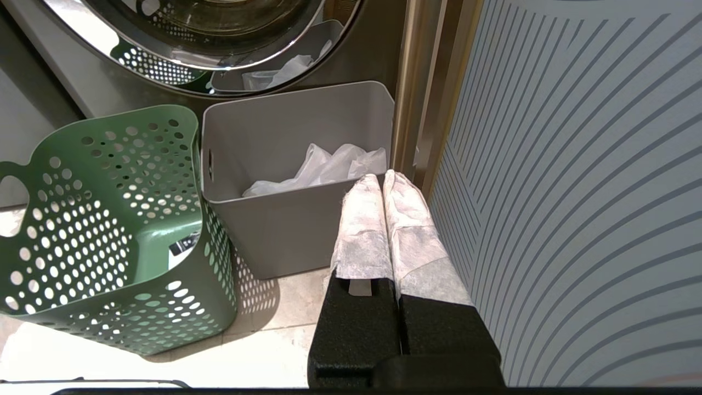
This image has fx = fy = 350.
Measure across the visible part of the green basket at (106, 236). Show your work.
True size ≈ 42.4 cm
Edge pixels: (84, 121), (129, 351)
Size in pixels = √((129 − 84)² + (351 − 121)²) = 234 px
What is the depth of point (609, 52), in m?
0.178
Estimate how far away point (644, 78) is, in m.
0.161
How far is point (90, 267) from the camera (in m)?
0.653
